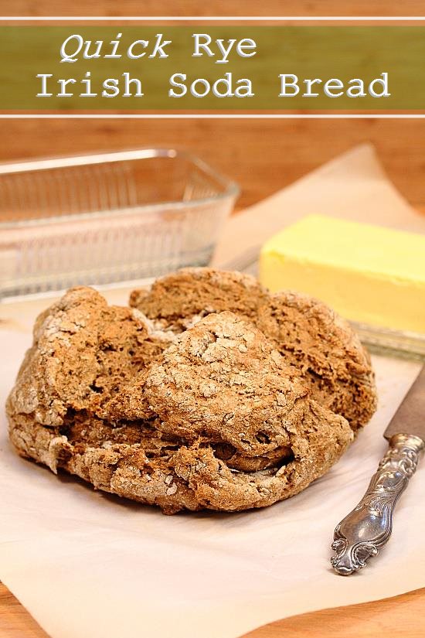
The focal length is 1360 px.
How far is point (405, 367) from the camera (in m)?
0.824
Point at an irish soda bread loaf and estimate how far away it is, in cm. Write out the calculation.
Pixel: (189, 393)
Edges: (13, 393), (372, 396)
Apparent size = √((372 - 13)² + (396 - 393)²) = 359 px
Physical size ≈ 17.5 cm
Distance = focal length × physical size / apparent size = 1360 × 17.5 / 359 = 66.3 cm
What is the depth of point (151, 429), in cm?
66.0
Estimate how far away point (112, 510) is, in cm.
66.2
